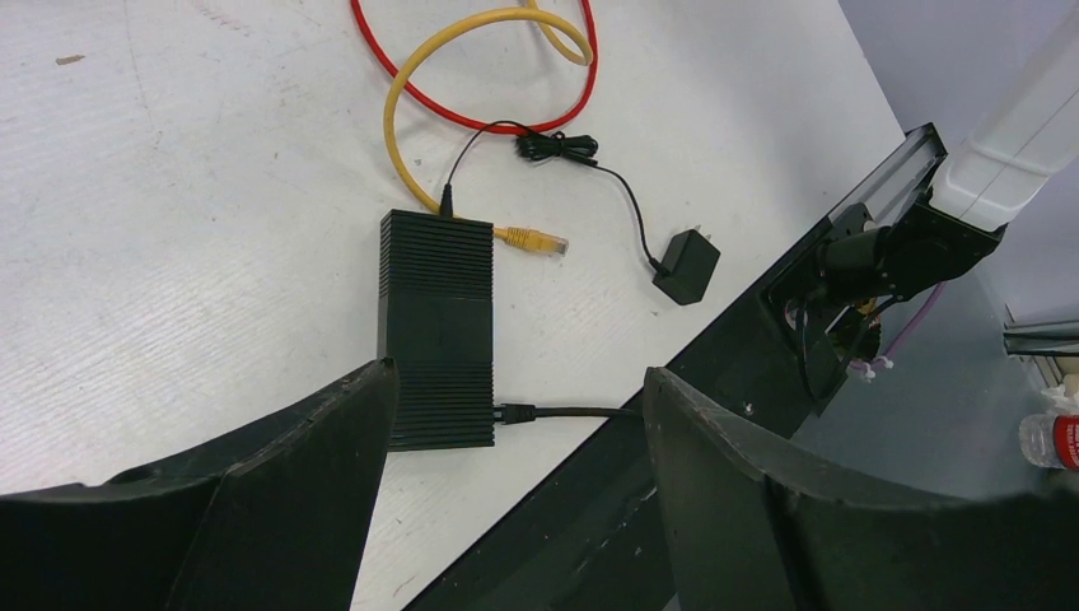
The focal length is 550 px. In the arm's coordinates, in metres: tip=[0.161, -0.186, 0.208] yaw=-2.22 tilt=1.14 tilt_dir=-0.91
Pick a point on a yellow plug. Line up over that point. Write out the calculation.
Yellow plug: pixel (529, 241)
Where the gripper would land: (365, 396)
Error right in the picture ≈ 0.102 m
Error up in the picture ≈ 0.107 m
Picture right, in the arm's axes = (cos(yaw), sin(yaw)) = (cos(-2.22), sin(-2.22)) = (-0.605, -0.797)
Picture up, in the arm's axes = (-sin(yaw), cos(yaw)) = (0.797, -0.605)
Move = error right × picture right + error up × picture up = 0.102 × (-0.605, -0.797) + 0.107 × (0.797, -0.605) = (0.024, -0.146) m
New position = tip + move = (0.161, -0.186) + (0.024, -0.146) = (0.185, -0.332) m
Length of the move = √(0.024² + (-0.146)²) = 0.148 m
Lined up to begin with (within 0.02 m)? 0.148 ≥ 0.02, so no
